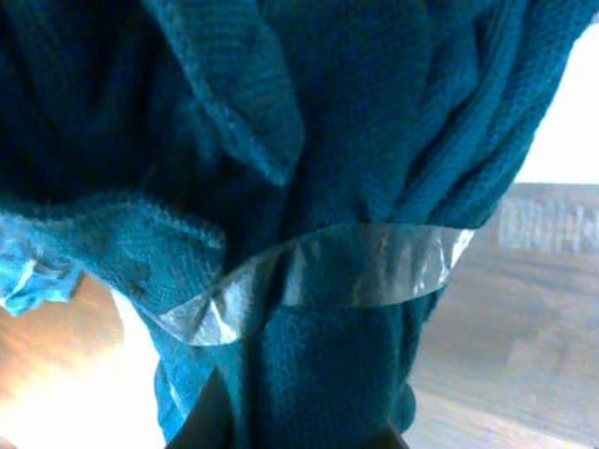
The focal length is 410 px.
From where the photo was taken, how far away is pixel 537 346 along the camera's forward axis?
22.5 cm

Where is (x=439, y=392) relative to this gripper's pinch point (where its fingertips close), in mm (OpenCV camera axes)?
(93, 67, 159)

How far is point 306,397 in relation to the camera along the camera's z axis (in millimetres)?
65

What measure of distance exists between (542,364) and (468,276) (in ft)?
0.186

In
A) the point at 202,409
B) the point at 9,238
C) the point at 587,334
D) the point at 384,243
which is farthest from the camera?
the point at 9,238

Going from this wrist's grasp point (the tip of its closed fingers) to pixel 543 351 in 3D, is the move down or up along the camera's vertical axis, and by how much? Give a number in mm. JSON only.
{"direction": "down", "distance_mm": 32}

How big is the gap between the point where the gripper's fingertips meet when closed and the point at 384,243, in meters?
0.041

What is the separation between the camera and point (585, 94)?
0.206 m

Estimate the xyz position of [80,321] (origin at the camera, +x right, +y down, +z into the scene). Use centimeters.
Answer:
(-26.0, 11.5, 45.8)

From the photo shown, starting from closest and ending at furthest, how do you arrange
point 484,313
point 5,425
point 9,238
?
point 484,313 → point 9,238 → point 5,425

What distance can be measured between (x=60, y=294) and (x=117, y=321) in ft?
0.330

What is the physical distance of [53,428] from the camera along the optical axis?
0.514 metres

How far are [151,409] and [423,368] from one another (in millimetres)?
286

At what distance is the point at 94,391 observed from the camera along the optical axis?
0.454m

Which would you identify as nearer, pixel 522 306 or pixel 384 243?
pixel 384 243

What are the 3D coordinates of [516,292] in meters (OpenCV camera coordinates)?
(0.116, 0.037, 0.228)

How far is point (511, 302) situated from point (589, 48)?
131 mm

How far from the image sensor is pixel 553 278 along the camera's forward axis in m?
0.219

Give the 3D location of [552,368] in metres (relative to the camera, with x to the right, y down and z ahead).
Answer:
(0.131, 0.075, 0.222)

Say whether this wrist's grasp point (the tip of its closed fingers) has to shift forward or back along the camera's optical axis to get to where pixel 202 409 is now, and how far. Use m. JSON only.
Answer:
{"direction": "back", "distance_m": 0.031}

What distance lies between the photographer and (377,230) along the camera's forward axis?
0.084m

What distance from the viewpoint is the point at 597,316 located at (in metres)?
0.211

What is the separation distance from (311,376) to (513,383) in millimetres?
210

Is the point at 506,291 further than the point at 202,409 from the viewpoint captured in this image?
Yes

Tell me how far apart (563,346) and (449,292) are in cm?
5.9

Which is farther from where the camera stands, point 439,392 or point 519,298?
point 439,392

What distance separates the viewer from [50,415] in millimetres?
516
